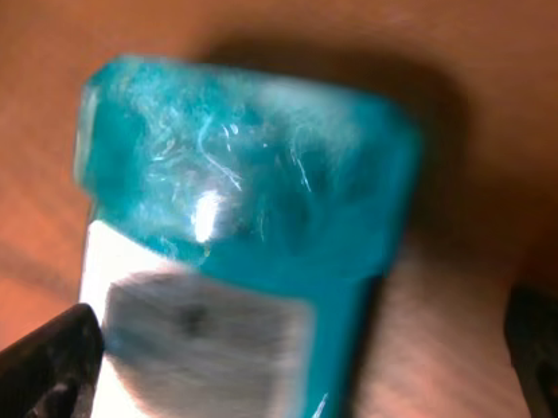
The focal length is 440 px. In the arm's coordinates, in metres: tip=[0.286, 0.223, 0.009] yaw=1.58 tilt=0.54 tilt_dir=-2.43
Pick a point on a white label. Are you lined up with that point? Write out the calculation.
White label: pixel (202, 324)
Spot straight below the gripper: (290, 334)
Gap right in the picture ≈ -0.016 m
Gap up in the picture ≈ 0.003 m
Picture right, in the arm's axes = (cos(yaw), sin(yaw)) = (cos(1.58), sin(1.58)) = (-0.009, 1.000)
Picture up, in the arm's axes = (-sin(yaw), cos(yaw)) = (-1.000, -0.009)
Move = gap right · picture right + gap up · picture up = -0.016 · (-0.009, 1.000) + 0.003 · (-1.000, -0.009) = (-0.003, -0.016) m
Target = tip + move = (0.286, 0.223) + (-0.003, -0.016) = (0.283, 0.207) m
Length of the move = √((-0.003)² + (-0.016)²) = 0.016 m
Lined up (within 0.02 m)? 0.016 < 0.02, so yes
